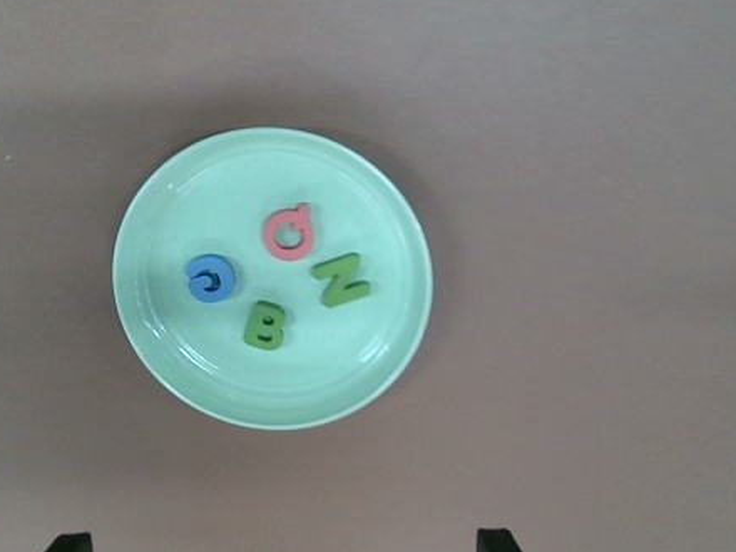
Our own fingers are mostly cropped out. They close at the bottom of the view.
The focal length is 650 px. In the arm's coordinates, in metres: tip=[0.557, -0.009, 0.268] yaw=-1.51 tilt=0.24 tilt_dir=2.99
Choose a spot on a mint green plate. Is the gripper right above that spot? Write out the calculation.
Mint green plate: pixel (208, 203)
Going straight down, the gripper lands at: (328, 253)
Gap right in the image ≈ -0.075 m
Gap up in the image ≈ 0.033 m
Image right, in the arm's axes = (cos(yaw), sin(yaw)) = (cos(-1.51), sin(-1.51)) = (0.061, -0.998)
Image up, in the arm's axes = (-sin(yaw), cos(yaw)) = (0.998, 0.061)
Move = gap right * image right + gap up * image up = -0.075 * (0.061, -0.998) + 0.033 * (0.998, 0.061) = (0.028, 0.077) m
Goal = tip + move = (0.557, -0.009) + (0.028, 0.077) = (0.585, 0.068) m
Distance to move = sqrt(0.028^2 + 0.077^2) = 0.082 m
Lined up (within 0.02 m)? 0.082 >= 0.02, so no
